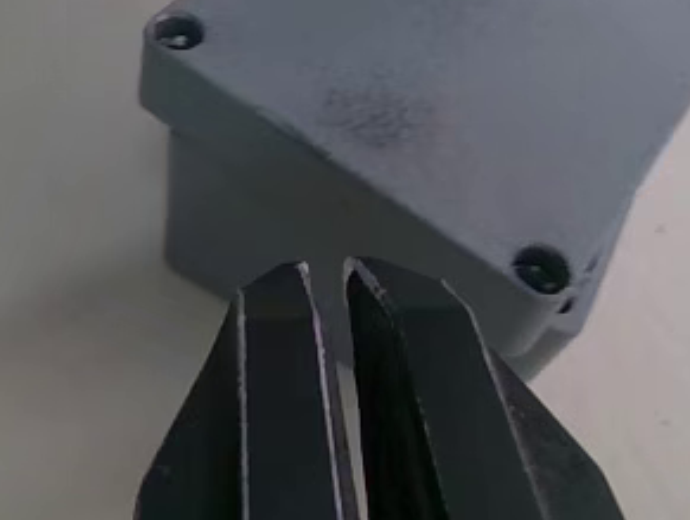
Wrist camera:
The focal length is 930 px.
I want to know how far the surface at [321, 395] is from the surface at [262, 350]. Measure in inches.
About 0.3 inches.
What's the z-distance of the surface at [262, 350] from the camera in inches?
About 3.0 inches.
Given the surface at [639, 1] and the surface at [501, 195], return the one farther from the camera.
The surface at [639, 1].
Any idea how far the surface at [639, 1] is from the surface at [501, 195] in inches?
About 2.1 inches.
